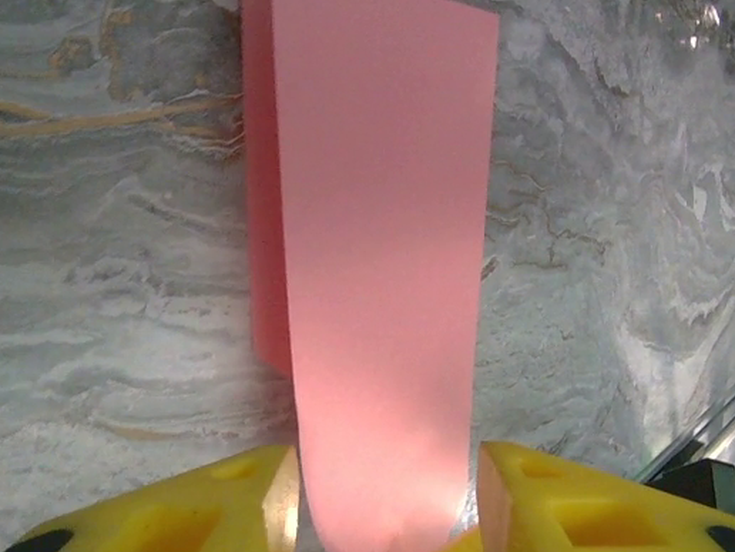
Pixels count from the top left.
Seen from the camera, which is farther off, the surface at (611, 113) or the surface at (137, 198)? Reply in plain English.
Of the surface at (611, 113) and the surface at (137, 198), the more distant from the viewpoint is the surface at (611, 113).

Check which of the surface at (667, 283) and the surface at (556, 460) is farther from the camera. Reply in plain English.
Comparing how far the surface at (667, 283) and the surface at (556, 460) are from the camera, the farther is the surface at (667, 283).

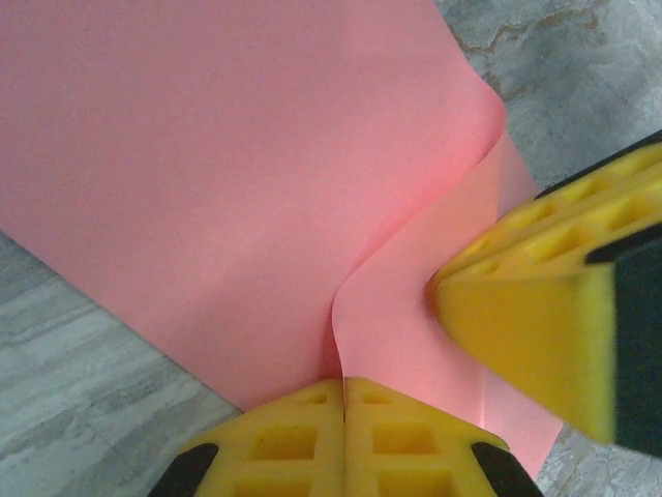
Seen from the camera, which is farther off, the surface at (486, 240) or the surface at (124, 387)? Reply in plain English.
Of the surface at (486, 240) and the surface at (124, 387), the more distant from the viewpoint is the surface at (486, 240).

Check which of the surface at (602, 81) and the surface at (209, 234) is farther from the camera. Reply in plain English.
Comparing how far the surface at (602, 81) and the surface at (209, 234) are from the camera, the farther is the surface at (602, 81).

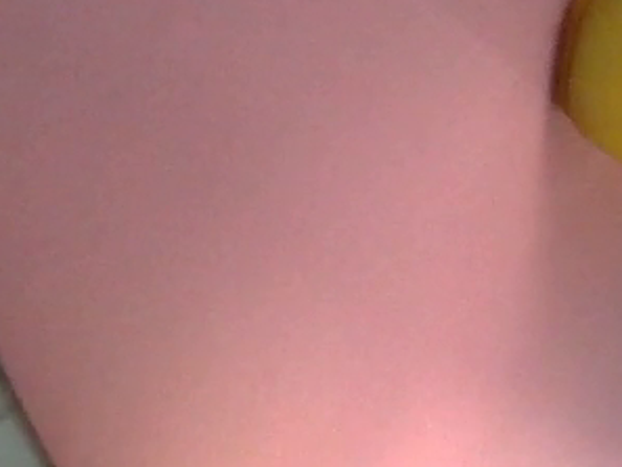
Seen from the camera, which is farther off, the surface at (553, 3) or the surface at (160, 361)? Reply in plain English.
Of the surface at (553, 3) and the surface at (160, 361), the more distant from the viewpoint is the surface at (553, 3).

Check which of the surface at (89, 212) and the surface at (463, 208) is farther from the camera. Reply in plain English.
Comparing how far the surface at (89, 212) and the surface at (463, 208) are from the camera, the farther is the surface at (463, 208).

